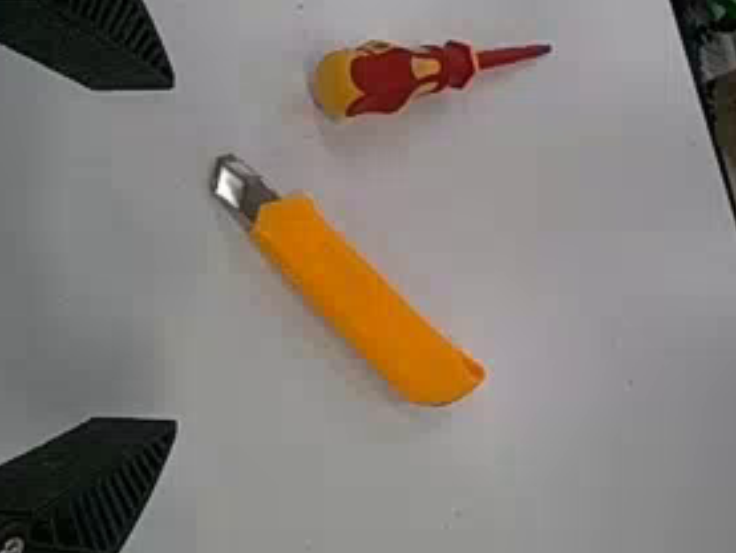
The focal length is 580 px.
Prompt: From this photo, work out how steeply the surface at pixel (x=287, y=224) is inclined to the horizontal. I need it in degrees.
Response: 17 degrees

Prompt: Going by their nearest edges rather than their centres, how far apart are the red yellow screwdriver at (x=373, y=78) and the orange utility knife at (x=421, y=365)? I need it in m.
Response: 0.037 meters

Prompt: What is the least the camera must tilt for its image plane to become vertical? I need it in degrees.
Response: 55 degrees

